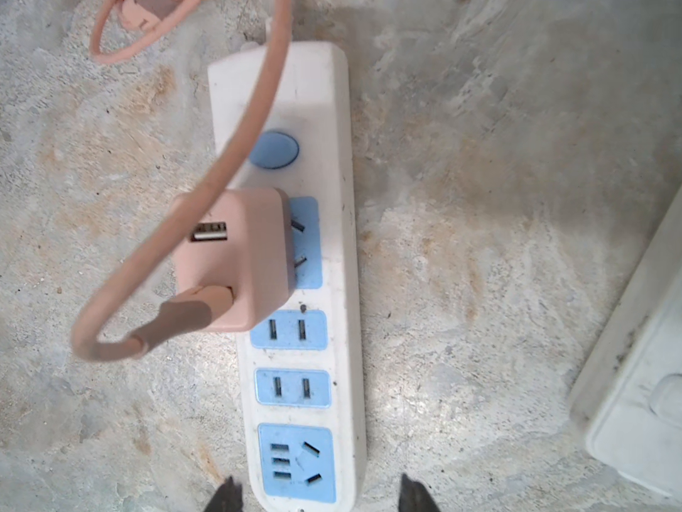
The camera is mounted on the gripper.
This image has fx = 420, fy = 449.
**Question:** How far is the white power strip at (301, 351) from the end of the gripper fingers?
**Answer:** The gap between the jaw tips and the white power strip at (301, 351) is about 8.5 cm.

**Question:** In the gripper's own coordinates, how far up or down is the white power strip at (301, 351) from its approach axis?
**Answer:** The up/down move of the end effector in its own frame that lines it up with the white power strip at (301, 351) is 2.4 cm down.

